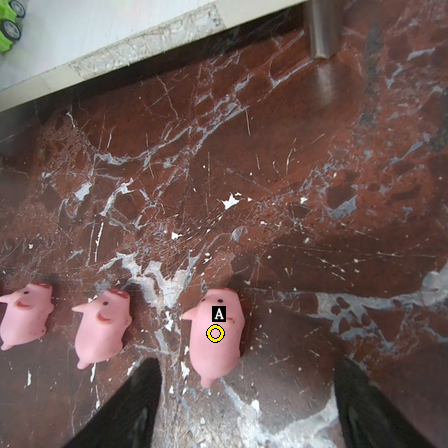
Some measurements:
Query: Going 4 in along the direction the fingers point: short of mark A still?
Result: nope
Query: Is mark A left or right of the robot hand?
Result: left
